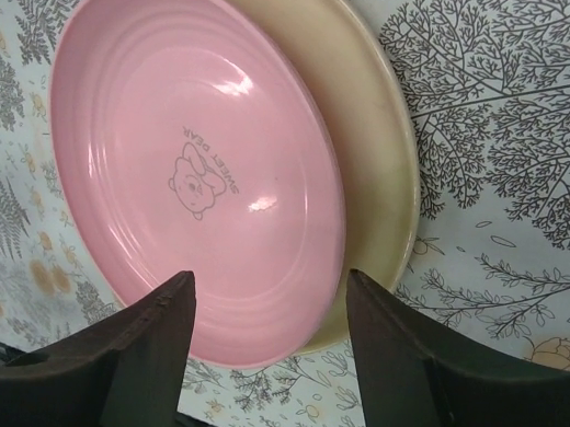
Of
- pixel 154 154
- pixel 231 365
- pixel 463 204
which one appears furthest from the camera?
pixel 154 154

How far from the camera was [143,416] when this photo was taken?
9.0 centimetres

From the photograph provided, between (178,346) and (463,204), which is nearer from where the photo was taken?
(178,346)

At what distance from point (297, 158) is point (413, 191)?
0.052 m

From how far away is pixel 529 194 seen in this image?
15.6 cm

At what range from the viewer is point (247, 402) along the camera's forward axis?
0.296 metres

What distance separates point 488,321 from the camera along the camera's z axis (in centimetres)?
18.0

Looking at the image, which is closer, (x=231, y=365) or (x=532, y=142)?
(x=532, y=142)

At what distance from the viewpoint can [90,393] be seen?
6.5 cm

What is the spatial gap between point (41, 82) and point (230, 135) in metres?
0.188

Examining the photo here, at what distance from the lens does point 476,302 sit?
0.180m

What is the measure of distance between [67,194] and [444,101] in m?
0.226

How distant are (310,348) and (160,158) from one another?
0.447 ft

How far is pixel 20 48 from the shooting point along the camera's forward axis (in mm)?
310

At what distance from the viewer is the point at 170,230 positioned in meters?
0.266

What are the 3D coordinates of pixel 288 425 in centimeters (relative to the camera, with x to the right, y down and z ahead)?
(0.2, 13.9, 27.8)

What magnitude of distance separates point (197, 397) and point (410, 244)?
0.781 ft

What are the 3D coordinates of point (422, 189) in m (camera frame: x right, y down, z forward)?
(0.056, -0.010, 0.178)

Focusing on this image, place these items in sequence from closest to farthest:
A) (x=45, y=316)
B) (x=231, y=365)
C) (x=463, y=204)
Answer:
(x=463, y=204), (x=231, y=365), (x=45, y=316)

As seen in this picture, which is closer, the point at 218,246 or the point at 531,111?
the point at 531,111

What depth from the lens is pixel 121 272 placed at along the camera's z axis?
0.275 metres

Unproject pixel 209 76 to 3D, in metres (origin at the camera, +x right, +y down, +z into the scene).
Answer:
(-0.036, -0.066, 0.209)

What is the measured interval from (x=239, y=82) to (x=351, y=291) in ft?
0.369
